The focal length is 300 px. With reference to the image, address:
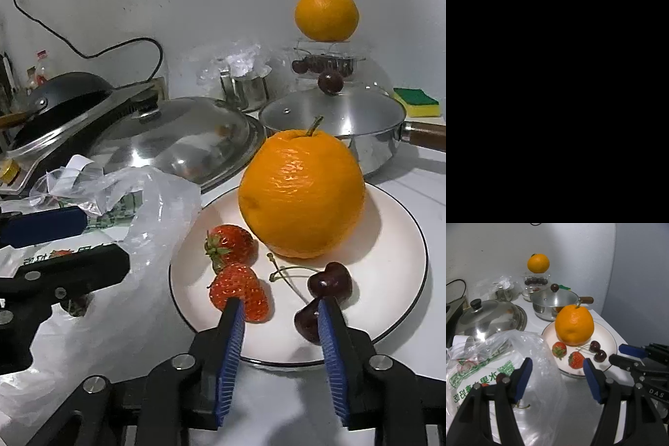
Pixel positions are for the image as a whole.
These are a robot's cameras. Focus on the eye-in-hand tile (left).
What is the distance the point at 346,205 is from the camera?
0.179 metres

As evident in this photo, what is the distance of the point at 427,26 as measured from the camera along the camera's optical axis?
360 millimetres

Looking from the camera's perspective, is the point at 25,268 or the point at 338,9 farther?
the point at 338,9

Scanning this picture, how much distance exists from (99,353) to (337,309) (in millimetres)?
194

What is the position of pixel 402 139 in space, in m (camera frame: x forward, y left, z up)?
(0.269, -0.186, 0.091)

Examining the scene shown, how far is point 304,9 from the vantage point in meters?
0.339

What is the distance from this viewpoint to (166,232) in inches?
8.82

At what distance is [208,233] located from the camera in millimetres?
234

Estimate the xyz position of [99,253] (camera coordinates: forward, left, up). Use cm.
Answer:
(12.6, 5.6, -1.3)

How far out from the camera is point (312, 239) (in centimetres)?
18.7

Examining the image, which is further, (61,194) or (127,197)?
(61,194)

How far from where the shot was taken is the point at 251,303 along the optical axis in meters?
0.187

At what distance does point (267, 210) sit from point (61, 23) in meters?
0.966

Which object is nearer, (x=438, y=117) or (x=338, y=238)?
(x=338, y=238)

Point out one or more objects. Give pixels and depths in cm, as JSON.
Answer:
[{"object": "lidded steel pot", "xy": [335, 121], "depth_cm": 31.0}, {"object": "white plate", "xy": [398, 248], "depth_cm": 19.6}, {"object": "sponge", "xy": [416, 101], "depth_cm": 39.8}]

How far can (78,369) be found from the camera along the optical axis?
8.00 inches

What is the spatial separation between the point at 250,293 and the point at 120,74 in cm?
76.7

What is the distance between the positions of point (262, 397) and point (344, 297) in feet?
0.266
